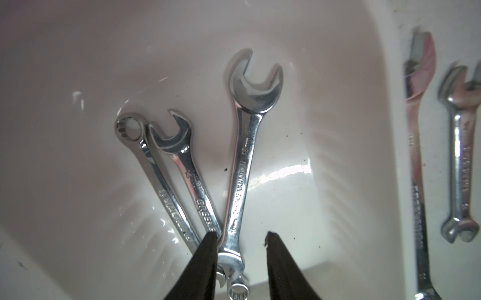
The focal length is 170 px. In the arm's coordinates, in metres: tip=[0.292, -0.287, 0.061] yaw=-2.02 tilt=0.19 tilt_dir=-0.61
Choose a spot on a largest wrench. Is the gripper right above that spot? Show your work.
Largest wrench: pixel (244, 161)
Going straight down, the gripper lands at: (239, 198)
Gap right in the picture ~ 0.004 m
Gap up in the picture ~ 0.030 m
Picture right, in the arm's axes = (cos(yaw), sin(yaw)) = (cos(-2.02), sin(-2.02)) = (-0.434, -0.901)
Picture up, in the arm's axes = (-sin(yaw), cos(yaw)) = (0.901, -0.434)
Move = gap right * picture right + gap up * picture up = 0.004 * (-0.434, -0.901) + 0.030 * (0.901, -0.434) = (0.025, -0.017) m
New position = tip + move = (0.292, -0.287) + (0.025, -0.017) = (0.317, -0.304) m
Length of the move = sqrt(0.025**2 + (-0.017)**2) = 0.030 m
Lined up (within 0.02 m)? 0.030 >= 0.02, so no
